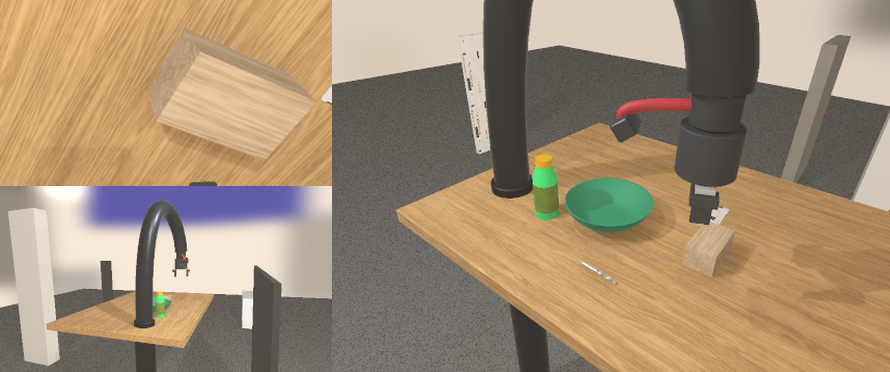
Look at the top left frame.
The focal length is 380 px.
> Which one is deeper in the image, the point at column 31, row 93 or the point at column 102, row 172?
the point at column 102, row 172
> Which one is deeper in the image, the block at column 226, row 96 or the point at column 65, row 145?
the point at column 65, row 145
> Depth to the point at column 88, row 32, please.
approx. 0.254 m
